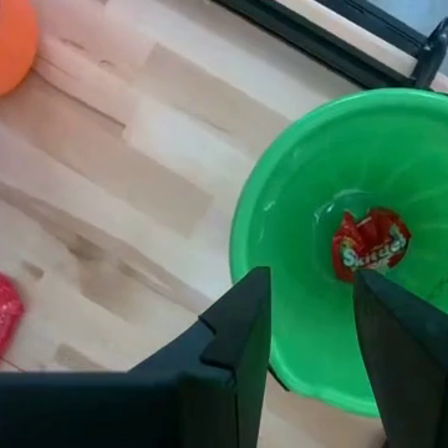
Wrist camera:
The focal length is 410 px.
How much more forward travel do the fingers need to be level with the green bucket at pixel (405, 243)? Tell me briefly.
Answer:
182 mm or so.
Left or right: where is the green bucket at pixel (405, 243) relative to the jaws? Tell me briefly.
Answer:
That's right.
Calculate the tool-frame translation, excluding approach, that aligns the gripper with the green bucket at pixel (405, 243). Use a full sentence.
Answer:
It's 79 mm to the right and 66 mm down in the gripper's frame.
